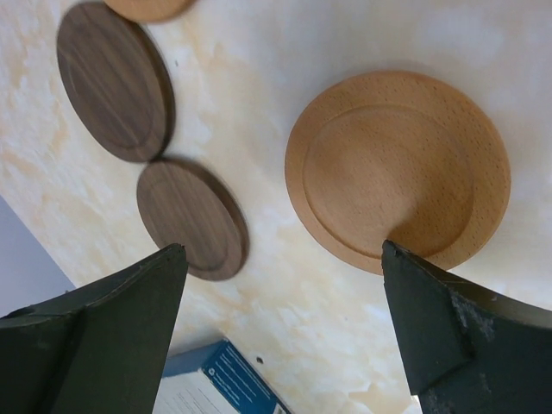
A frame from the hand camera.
Q: Depth ordering question: point 87,83 in front of point 291,79 relative to the camera?
A: no
Q: Give the 3D distance separating point 245,331 and point 227,157. Measure in inches. Number only.
A: 5.6
Q: Looking from the camera, how much further away is point 245,331 than point 227,157? Measure in inches. Number only.
A: 3.0
